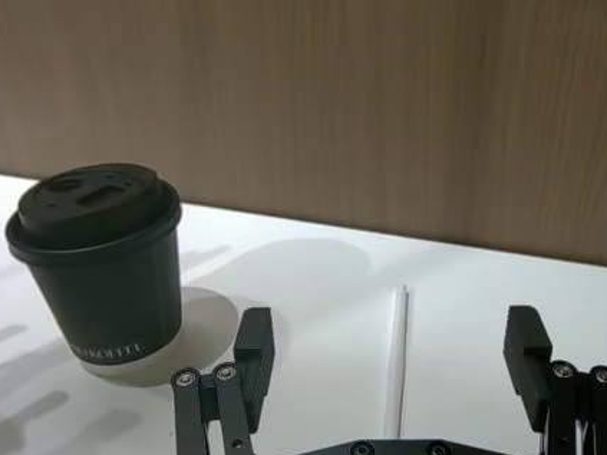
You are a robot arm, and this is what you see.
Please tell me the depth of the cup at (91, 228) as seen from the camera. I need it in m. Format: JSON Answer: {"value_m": 0.274}
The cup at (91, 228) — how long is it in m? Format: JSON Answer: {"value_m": 0.117}
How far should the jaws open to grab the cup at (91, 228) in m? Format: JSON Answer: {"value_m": 0.077}
